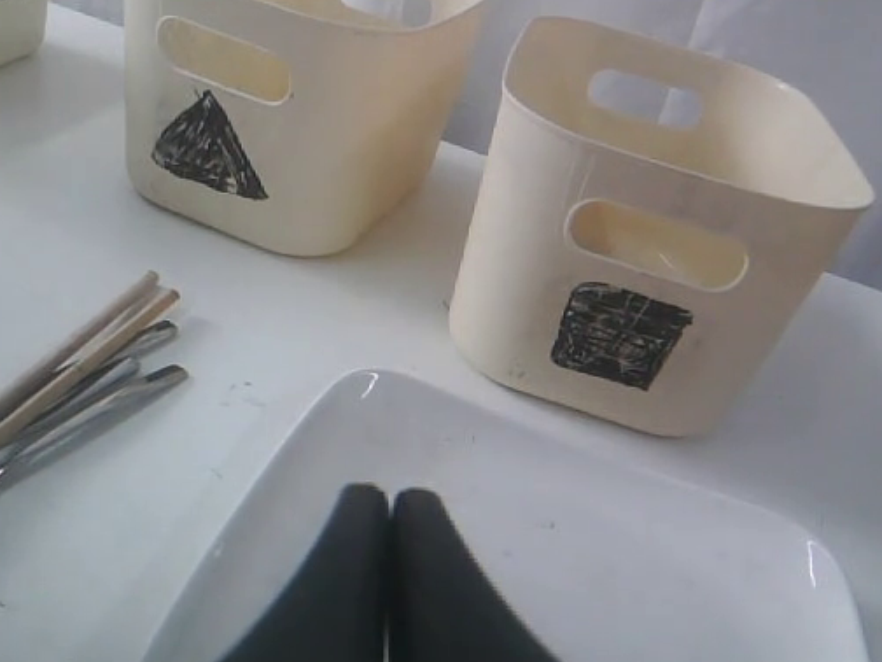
Q: Horizontal and vertical move so the jaws point at the large white plate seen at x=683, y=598?
a) 5 in left, then 6 in up b) 5 in right, then 6 in down c) 5 in right, then 6 in up d) 5 in left, then 6 in down
A: b
Q: What is the projected distance from the fingertips to the large white plate along the approach direction?
a) 5 in b) 8 in
A: b
Q: From the tips of the fingers, how far forward along the approach axis is the dark triangle seen at x=196, y=149?
a) 10 in b) 16 in
A: b
Q: Estimate how far the dark triangle seen at x=196, y=149 sits to the left or right of the gripper tips.
a) 4 in right b) 4 in left
A: b
